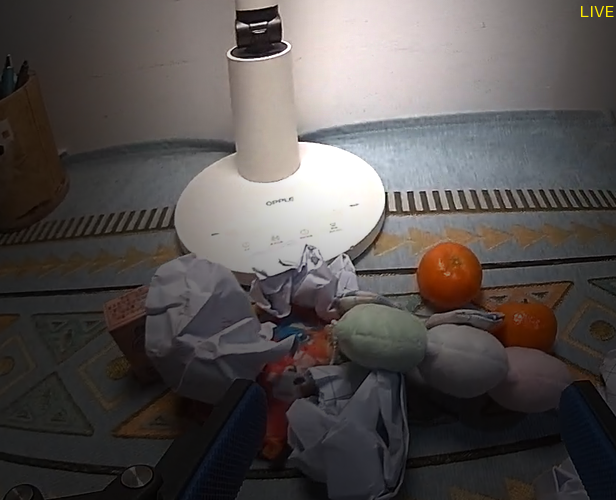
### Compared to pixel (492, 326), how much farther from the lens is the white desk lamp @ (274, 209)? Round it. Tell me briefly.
Just about 12 centimeters.

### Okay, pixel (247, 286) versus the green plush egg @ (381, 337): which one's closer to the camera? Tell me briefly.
The green plush egg @ (381, 337), by the look of it.

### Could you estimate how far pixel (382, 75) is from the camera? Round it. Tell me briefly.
About 37 centimeters.

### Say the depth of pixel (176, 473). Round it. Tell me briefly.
About 8 centimeters.

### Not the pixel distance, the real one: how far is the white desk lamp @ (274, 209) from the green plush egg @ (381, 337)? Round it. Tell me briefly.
Straight line: 17 centimeters.

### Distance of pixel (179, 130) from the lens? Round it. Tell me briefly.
41 centimeters from the camera.

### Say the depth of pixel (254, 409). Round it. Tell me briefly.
11 centimeters.

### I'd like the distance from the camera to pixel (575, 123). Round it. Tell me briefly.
It's about 38 centimeters away.

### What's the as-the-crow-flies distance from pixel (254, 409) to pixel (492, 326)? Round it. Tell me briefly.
roughly 14 centimeters

